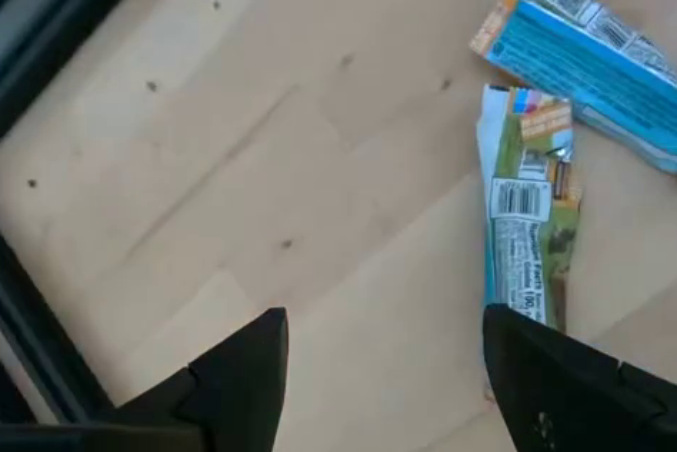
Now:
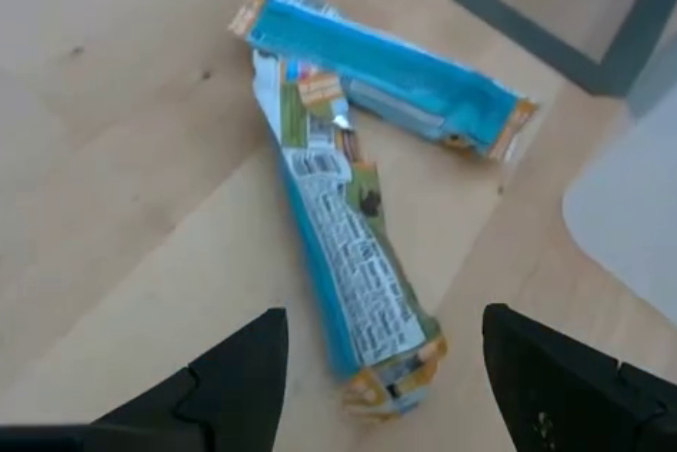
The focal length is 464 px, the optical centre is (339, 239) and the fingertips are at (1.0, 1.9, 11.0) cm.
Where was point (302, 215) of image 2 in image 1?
[489, 251]
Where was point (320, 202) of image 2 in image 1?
[508, 244]
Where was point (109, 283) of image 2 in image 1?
[351, 267]
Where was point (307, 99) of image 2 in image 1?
[528, 133]
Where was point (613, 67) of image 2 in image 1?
out of view
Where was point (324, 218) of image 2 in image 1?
[506, 260]
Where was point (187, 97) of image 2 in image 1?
[428, 107]
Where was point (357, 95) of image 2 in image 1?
[590, 119]
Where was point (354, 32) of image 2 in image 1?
[606, 49]
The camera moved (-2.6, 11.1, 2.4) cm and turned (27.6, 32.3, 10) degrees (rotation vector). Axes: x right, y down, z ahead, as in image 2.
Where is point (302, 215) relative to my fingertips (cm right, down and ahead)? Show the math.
Match in image 1: (489, 251)
Lens distortion: small
Corrected for the turn = (489, 251) rotated by (-27.6, -32.3, -10) degrees = (240, 493)
Parallax in y = 493 - 215 = 278 px
Pixels from centre = 493 - 239 = 254 px
Depth = (focal length × move down - pixels from centre × move ahead) / parallax = (464 × 11.1 - 254 × 2.4) / 278 = (5150.4 - 609.6) / 278 = 4540.8 / 278 = 16.3 cm
Right of the camera = (x - centre x) × depth / focal length = (302 - 339) × 16.3 / 464 = -1.3 cm
Down from the camera = (y - centre y) × depth / focal length = (215 - 239) × 16.3 / 464 = -0.8 cm
From the fingertips = (right, down, depth) - fingertips = (-1.3, -0.8, 16.3) - (1.0, 1.9, 11.0) = (-2.3, -2.7, 5.3) cm
Between the fingers? no
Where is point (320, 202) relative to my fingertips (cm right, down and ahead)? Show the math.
Match in image 1: (508, 244)
Lens distortion: small
Corrected for the turn = (508, 244) rotated by (-27.6, -32.3, -10) degrees = (258, 478)
Parallax in y = 478 - 202 = 276 px
Pixels from centre = 478 - 239 = 239 px
Depth = (focal length × move down - pixels from centre × move ahead) / parallax = (464 × 11.1 - 239 × 2.4) / 276 = (5150.4 - 573.6) / 276 = 4576.8 / 276 = 16.6 cm
Right of the camera = (x - centre x) × depth / focal length = (320 - 339) × 16.6 / 464 = -0.7 cm
Down from the camera = (y - centre y) × depth / focal length = (202 - 239) × 16.6 / 464 = -1.3 cm
From the fingertips = (right, down, depth) - fingertips = (-0.7, -1.3, 16.6) - (1.0, 1.9, 11.0) = (-1.7, -3.2, 5.6) cm
Between the fingers? no
